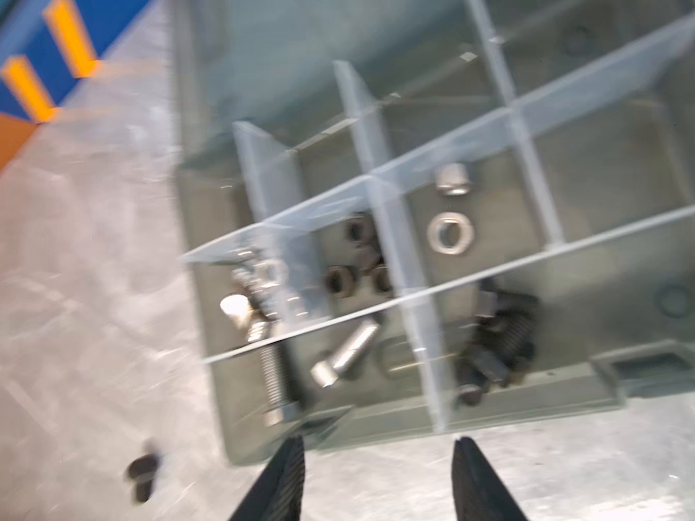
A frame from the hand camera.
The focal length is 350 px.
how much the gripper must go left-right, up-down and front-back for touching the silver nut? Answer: 4.8 cm to the right, 0.2 cm up and 13.9 cm forward
